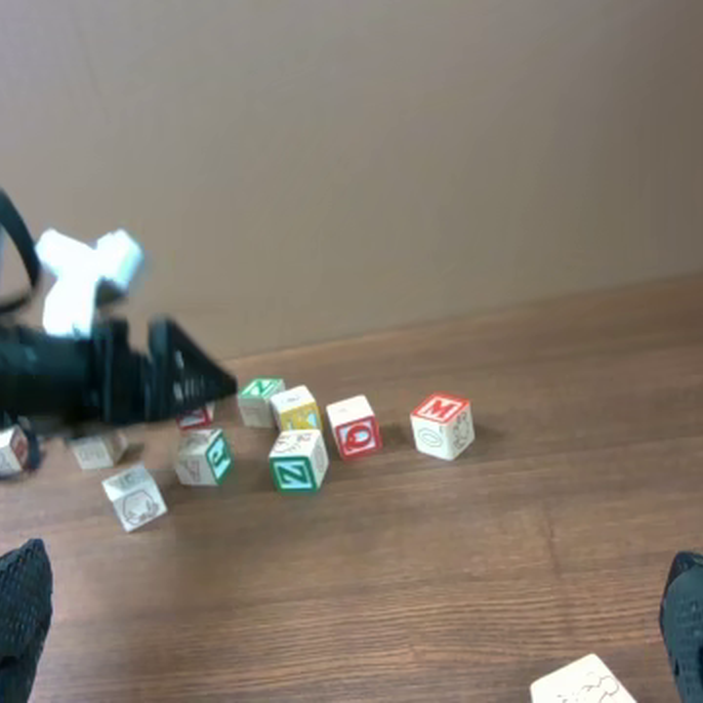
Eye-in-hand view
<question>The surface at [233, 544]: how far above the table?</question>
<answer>0.000m</answer>
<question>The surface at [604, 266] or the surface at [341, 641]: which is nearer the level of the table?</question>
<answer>The surface at [341, 641]</answer>
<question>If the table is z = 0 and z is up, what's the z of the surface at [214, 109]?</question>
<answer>0.237m</answer>
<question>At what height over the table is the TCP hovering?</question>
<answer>0.189m</answer>
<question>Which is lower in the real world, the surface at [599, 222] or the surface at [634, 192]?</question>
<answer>The surface at [599, 222]</answer>
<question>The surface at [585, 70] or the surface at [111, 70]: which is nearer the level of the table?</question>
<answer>The surface at [585, 70]</answer>
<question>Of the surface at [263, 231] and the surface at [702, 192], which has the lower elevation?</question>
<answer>The surface at [702, 192]</answer>
